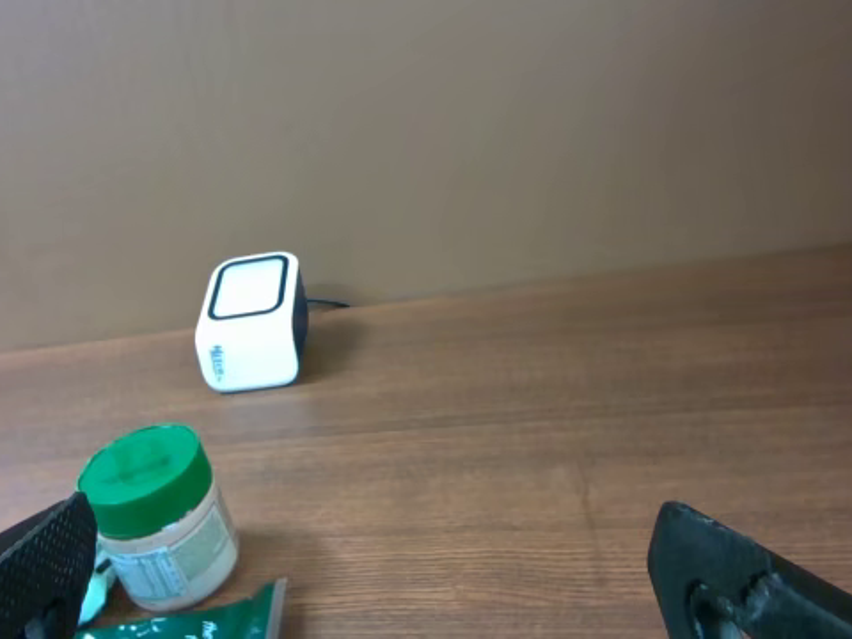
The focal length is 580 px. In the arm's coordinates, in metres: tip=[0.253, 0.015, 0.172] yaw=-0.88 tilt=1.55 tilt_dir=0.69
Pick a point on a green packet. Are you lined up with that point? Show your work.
Green packet: at (254, 611)
Spot straight below the gripper: below the picture
Error right in the picture ~ -0.089 m
Error up in the picture ~ 0.124 m
Picture right, in the arm's axes = (cos(yaw), sin(yaw)) = (cos(-0.88), sin(-0.88)) = (0.637, -0.771)
Picture up, in the arm's axes = (-sin(yaw), cos(yaw)) = (0.771, 0.637)
Move = error right * picture right + error up * picture up = -0.089 * (0.637, -0.771) + 0.124 * (0.771, 0.637) = (0.039, 0.148) m
Target = tip + move = (0.253, 0.015) + (0.039, 0.148) = (0.292, 0.163) m
Distance to move = sqrt(0.039**2 + 0.148**2) = 0.153 m
Lined up (within 0.02 m)? 0.153 >= 0.02, so no
